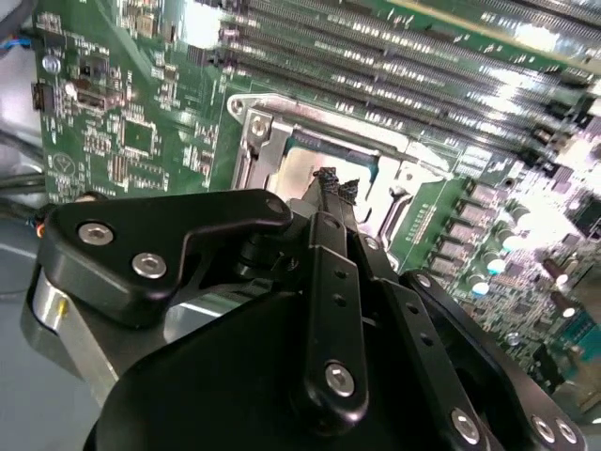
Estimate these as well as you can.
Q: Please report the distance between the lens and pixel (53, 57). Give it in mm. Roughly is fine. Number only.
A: 166
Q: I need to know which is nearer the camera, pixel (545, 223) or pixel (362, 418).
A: pixel (362, 418)
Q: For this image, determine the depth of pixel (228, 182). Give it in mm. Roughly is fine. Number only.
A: 185
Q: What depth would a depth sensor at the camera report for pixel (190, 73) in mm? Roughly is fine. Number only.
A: 162
